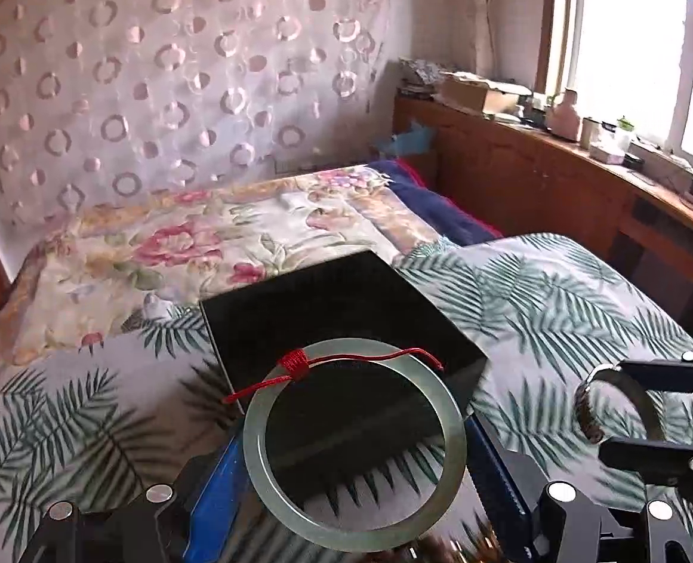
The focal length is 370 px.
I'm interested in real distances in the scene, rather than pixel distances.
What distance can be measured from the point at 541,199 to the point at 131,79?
1978 millimetres

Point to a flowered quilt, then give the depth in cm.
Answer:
(183, 242), 98.2 cm

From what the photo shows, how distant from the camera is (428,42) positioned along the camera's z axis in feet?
6.260

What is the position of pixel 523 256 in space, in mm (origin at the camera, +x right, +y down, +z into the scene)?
(201, -33, 384)

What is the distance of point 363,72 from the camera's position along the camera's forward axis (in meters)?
1.882

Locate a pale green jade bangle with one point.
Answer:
(356,538)

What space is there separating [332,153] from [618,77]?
5.475 ft

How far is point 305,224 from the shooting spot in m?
1.064

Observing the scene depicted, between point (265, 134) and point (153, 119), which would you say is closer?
point (153, 119)

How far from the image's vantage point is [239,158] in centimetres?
190.1

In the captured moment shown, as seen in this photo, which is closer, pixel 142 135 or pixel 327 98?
pixel 142 135

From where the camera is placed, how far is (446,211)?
1.146 metres

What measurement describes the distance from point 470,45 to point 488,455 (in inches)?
89.25

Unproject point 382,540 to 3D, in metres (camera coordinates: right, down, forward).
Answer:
(0.010, 0.077, 0.090)

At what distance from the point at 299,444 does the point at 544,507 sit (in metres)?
0.105

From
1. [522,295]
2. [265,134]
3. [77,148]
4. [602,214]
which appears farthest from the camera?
[265,134]

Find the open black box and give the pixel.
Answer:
(326, 308)

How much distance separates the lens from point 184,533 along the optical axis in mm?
60

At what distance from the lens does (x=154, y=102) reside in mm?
1516

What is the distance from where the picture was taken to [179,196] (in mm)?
1228
